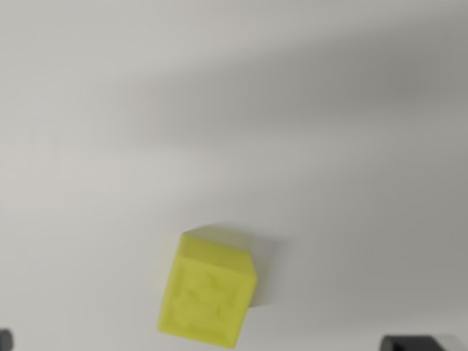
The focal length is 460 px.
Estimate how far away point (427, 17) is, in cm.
30.4
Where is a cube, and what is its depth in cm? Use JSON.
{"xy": [212, 279], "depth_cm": 29.9}
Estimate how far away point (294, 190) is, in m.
0.334
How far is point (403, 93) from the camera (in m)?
0.316
